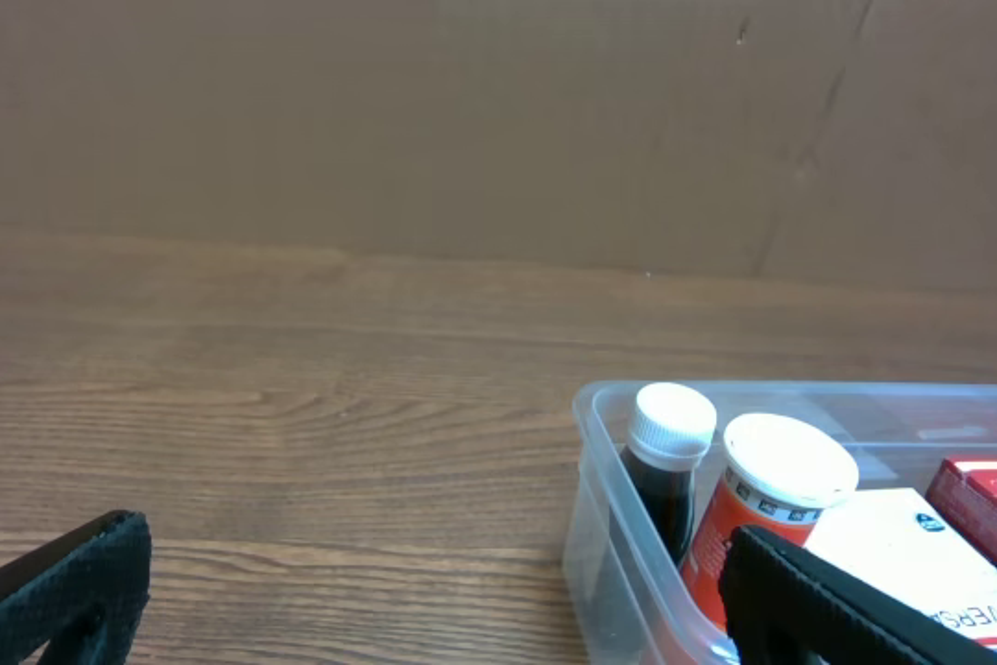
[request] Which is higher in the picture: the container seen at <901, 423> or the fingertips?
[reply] In the picture, the container seen at <901, 423> appears higher than the fingertips.
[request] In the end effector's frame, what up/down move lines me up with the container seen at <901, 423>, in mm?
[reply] For the arm to point straight at the container seen at <901, 423>, its up/down shift in the gripper's frame is 90 millimeters down.
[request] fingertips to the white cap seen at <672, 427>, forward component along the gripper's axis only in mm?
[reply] Looking down the gripper's axis, the fingertips are behind the white cap seen at <672, 427> by 109 millimeters.
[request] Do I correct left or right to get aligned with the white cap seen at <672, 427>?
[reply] Horizontally, the white cap seen at <672, 427> is offset from the gripper to the right.
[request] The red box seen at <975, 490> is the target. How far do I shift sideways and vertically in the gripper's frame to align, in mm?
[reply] To center the red box seen at <975, 490> on the tool axis, the gripper moves 254 millimeters right and 116 millimeters down.
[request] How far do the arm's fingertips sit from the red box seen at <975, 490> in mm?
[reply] The straight-line distance between the gripper tips and the red box seen at <975, 490> is 317 millimeters.
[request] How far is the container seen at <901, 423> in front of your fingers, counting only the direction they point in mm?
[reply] In the pointing direction, the distance still to close between the jaws and the container seen at <901, 423> is 164 millimeters.
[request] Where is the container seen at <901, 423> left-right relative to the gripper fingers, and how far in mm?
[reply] I need to move sideways to line up with the container seen at <901, 423>, and the move is 222 millimeters right.
